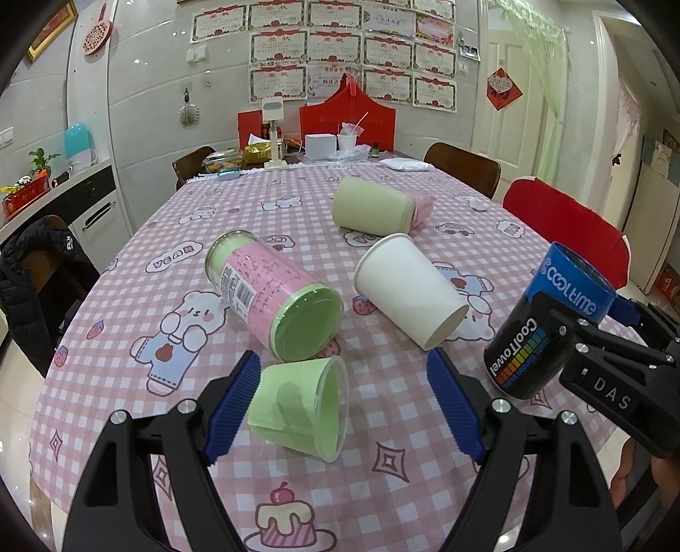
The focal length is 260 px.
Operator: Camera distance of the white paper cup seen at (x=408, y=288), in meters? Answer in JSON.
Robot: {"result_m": 0.201}
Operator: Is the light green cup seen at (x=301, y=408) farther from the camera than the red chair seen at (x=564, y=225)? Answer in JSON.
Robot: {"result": false}
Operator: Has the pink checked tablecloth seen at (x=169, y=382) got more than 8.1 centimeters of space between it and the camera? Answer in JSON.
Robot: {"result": true}
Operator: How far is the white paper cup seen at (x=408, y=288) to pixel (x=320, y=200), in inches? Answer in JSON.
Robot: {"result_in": 13.8}
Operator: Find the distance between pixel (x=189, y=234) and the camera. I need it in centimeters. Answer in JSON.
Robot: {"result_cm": 38.1}
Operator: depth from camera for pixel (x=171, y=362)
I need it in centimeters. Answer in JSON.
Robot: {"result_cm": 18.9}
